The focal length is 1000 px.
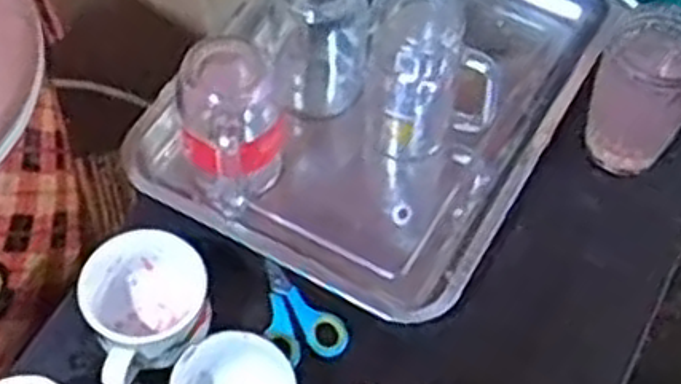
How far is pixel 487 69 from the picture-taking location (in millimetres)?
769

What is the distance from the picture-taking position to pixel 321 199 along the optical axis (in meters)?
0.838

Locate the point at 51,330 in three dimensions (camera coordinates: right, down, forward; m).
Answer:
(-0.210, 0.101, 0.723)

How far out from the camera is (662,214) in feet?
2.675

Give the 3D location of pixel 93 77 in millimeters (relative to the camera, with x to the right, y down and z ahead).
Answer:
(-246, -113, 1006)

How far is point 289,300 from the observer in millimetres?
743

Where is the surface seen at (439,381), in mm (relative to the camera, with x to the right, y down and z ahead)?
(74, 142, 740)

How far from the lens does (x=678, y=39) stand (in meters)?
0.774

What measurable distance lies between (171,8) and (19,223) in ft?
1.295

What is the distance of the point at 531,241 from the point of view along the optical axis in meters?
0.792

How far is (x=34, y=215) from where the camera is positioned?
692 millimetres

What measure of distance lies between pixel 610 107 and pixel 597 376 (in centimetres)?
21.8

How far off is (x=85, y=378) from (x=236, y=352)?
11.9 centimetres

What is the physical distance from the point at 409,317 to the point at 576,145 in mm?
219

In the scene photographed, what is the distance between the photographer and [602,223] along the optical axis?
810 mm

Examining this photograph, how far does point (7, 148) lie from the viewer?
2.059ft

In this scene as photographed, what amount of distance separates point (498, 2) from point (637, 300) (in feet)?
0.972
